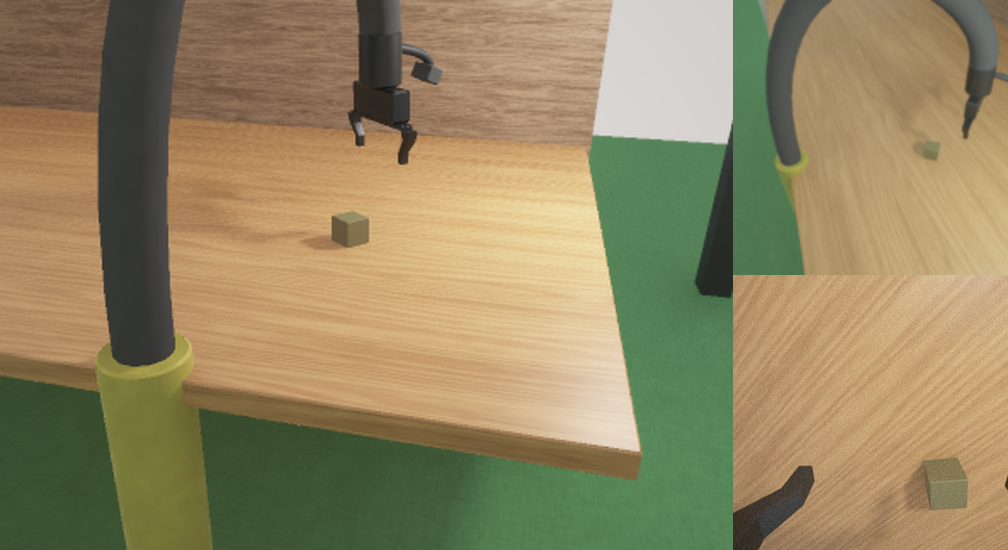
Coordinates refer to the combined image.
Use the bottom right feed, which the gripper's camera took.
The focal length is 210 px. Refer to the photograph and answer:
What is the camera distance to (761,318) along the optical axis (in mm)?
193

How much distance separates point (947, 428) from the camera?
21.9 centimetres

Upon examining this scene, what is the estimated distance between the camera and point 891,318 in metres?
0.183

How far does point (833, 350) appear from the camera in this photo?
19.8cm

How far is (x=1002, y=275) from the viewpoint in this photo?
0.531 ft

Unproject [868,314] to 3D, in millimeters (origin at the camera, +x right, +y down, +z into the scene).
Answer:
(-1, -87, 183)

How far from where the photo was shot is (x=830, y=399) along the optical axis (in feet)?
0.715

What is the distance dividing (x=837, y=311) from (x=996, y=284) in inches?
5.38

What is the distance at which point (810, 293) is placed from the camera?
0.181 m

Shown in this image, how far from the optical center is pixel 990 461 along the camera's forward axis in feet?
0.755

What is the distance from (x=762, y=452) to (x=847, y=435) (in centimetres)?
10.3

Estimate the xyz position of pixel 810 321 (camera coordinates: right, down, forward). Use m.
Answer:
(-0.054, -0.082, 0.190)

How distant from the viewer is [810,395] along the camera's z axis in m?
0.218

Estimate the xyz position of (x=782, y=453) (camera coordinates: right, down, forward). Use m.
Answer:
(-0.101, 0.048, 0.249)
